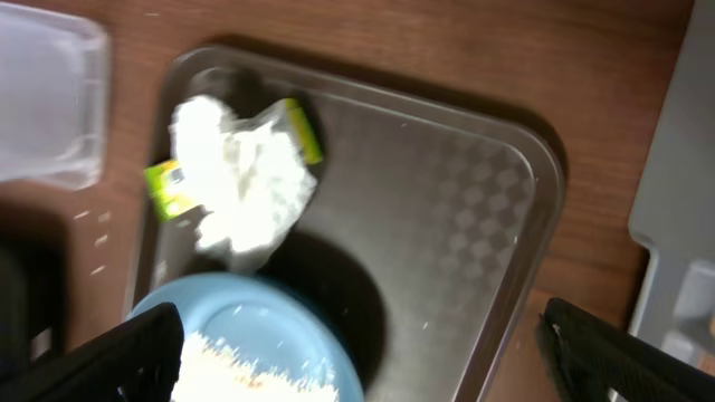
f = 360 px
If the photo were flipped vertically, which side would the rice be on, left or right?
left
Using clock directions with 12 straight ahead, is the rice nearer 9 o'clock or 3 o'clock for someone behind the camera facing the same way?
9 o'clock
